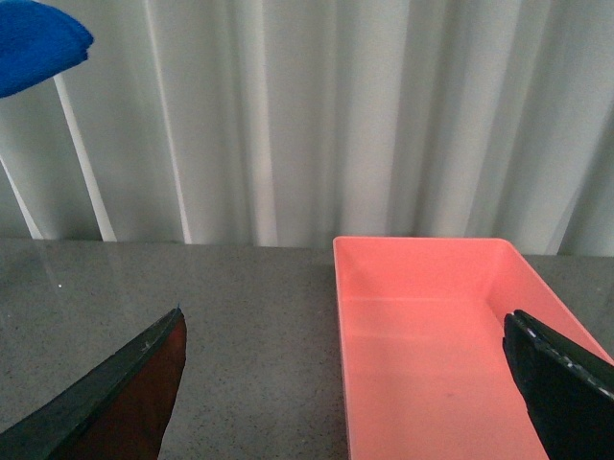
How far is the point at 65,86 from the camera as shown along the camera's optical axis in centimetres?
56.8

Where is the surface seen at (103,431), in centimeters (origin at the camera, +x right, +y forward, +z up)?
(-3.7, 6.8, -3.5)

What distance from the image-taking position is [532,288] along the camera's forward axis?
0.456m

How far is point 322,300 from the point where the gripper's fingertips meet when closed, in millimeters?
473

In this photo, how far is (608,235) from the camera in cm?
65.6

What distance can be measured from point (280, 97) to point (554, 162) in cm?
43.9

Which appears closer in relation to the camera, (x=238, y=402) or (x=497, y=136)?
(x=238, y=402)

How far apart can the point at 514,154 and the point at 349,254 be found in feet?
1.116

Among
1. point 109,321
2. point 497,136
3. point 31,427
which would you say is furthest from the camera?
point 497,136

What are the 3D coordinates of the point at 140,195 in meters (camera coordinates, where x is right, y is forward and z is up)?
(-0.309, 0.708, 0.073)

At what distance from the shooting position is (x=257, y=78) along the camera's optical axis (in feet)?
1.835

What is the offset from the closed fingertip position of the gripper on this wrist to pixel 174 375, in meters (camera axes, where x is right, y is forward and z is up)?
(-0.040, -0.008, -0.012)

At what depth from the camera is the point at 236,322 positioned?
0.528 metres

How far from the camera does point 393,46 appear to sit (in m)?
0.524

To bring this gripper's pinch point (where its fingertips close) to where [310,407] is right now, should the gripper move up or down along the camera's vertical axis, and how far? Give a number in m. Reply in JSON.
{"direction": "down", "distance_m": 0.165}

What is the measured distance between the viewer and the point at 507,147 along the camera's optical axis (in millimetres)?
619

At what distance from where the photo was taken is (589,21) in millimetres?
503

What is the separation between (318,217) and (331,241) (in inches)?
2.48

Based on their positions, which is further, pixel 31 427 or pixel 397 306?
pixel 397 306

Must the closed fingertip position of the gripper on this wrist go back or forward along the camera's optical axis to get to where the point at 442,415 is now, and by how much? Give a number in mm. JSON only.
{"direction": "forward", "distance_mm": 302}

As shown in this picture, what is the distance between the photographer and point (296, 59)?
0.559 metres

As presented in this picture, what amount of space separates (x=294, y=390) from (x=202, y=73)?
47.4cm

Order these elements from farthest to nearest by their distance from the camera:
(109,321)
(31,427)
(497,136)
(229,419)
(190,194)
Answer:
(190,194)
(497,136)
(109,321)
(229,419)
(31,427)

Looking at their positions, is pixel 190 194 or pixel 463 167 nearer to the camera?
pixel 463 167

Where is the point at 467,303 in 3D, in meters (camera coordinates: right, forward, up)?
(0.235, 0.556, -0.100)

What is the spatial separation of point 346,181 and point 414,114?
0.502ft

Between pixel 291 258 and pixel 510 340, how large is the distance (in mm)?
576
